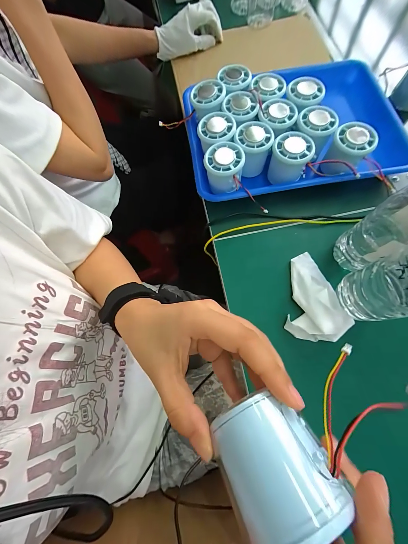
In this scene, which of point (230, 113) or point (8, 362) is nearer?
point (8, 362)

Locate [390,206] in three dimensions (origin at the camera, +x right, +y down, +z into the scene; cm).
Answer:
(21.8, -7.7, 25.7)

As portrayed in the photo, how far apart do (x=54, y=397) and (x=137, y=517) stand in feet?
0.963

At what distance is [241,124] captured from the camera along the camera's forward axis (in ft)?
1.058

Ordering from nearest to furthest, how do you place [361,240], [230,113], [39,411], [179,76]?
[39,411] → [361,240] → [230,113] → [179,76]

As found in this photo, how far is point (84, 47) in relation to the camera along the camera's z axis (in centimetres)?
43.9

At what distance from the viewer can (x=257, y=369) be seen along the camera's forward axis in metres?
0.128

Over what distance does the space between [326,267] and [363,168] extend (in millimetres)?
154

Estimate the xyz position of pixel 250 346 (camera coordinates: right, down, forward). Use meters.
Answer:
(0.028, 0.045, 0.132)

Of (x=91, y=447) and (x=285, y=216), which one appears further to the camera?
(x=285, y=216)

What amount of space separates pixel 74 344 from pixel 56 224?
132 mm

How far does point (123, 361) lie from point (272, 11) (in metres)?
0.782

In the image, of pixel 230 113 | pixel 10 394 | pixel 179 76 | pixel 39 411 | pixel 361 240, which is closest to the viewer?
pixel 10 394

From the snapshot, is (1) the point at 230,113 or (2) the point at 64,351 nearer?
(2) the point at 64,351

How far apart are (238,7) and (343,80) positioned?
0.320 metres

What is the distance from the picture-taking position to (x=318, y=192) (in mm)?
350

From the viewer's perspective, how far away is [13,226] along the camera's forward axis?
0.203m

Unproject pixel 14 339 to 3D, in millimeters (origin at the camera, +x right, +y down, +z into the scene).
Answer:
(-158, 57, 183)

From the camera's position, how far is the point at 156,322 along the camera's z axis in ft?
0.544

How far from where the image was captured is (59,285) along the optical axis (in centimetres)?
22.8

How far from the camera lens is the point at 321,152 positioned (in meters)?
0.328

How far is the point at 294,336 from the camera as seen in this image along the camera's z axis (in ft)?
0.940

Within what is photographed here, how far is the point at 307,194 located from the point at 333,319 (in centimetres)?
19.9
